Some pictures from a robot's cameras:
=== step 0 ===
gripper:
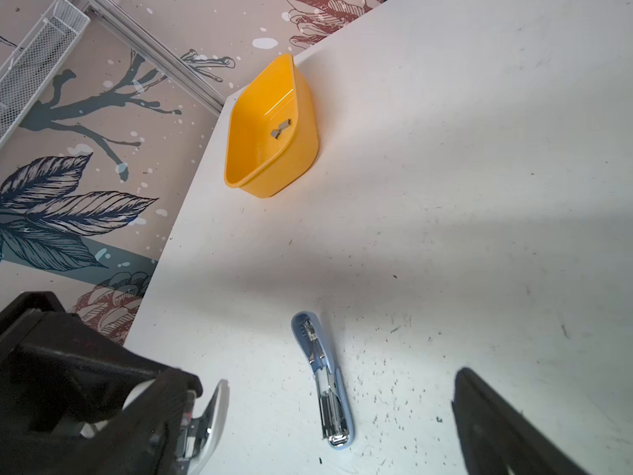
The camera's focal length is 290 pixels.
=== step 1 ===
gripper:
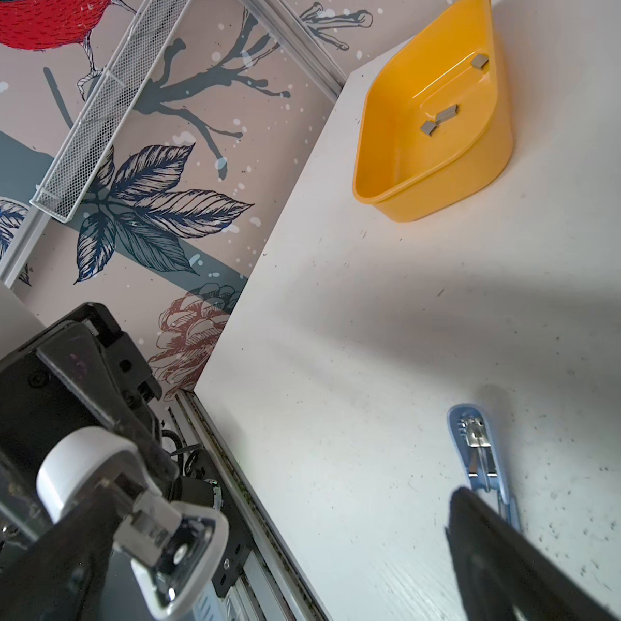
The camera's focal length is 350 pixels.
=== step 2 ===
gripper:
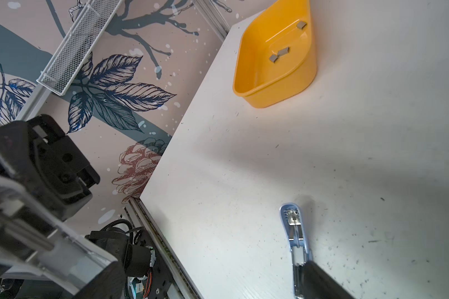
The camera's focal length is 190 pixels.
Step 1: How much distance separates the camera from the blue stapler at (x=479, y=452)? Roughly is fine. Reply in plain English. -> The blue stapler at (x=479, y=452) sits about 24 centimetres away.
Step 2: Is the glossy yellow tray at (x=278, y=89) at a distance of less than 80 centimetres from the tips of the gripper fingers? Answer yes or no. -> Yes.
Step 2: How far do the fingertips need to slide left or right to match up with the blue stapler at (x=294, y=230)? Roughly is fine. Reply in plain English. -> Probably 11 centimetres to the right.
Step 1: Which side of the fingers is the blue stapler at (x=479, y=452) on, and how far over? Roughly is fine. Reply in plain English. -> Should be 14 centimetres to the right.
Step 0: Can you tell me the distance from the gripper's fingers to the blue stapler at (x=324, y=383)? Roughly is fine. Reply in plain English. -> The fingertips are 20 centimetres from the blue stapler at (x=324, y=383).
